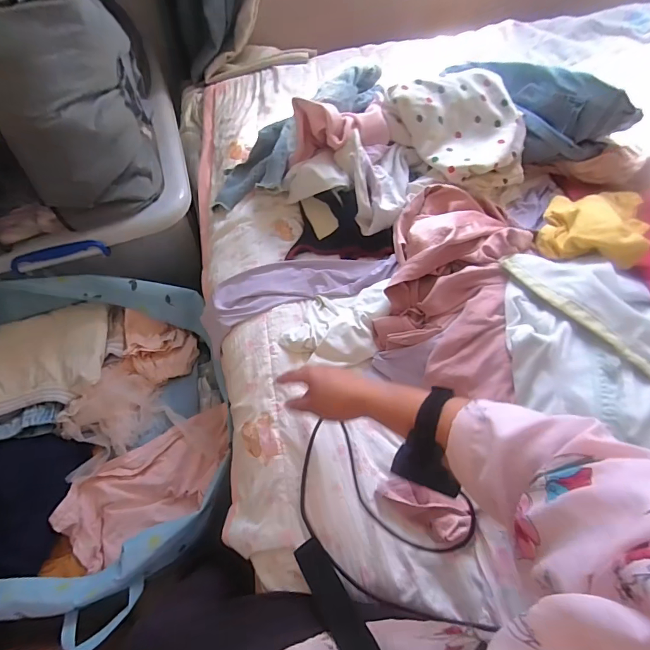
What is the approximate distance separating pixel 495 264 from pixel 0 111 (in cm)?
74.0

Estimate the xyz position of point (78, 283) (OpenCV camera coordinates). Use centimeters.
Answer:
(-51.2, -8.6, 85.0)

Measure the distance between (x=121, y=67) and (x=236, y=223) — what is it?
329 millimetres

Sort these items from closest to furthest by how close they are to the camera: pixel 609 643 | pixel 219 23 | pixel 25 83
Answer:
pixel 609 643 → pixel 25 83 → pixel 219 23

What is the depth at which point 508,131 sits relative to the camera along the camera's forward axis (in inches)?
27.89

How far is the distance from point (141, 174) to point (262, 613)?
78.0cm

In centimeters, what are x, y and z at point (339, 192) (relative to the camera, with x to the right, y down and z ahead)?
(2.6, -22.9, 70.6)

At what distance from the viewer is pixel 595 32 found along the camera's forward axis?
1.03m

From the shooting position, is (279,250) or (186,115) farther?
(186,115)

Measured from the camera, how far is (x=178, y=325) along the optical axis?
2.964 feet

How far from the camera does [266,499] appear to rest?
1.784 feet

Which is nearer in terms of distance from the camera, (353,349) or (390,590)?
(390,590)

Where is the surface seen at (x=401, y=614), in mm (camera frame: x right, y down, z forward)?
(79, 301, 424)

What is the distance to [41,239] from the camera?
0.80 meters

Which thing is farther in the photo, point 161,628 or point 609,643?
point 161,628

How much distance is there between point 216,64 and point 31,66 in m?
0.57

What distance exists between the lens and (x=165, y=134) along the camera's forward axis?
959 mm

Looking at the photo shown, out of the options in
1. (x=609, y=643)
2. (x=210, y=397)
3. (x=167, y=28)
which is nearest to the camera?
(x=609, y=643)

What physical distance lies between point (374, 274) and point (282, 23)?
1.10 m

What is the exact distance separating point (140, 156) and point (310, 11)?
88.0cm

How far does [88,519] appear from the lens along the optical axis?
0.72m

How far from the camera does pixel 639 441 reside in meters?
0.46

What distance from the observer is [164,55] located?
1139 millimetres
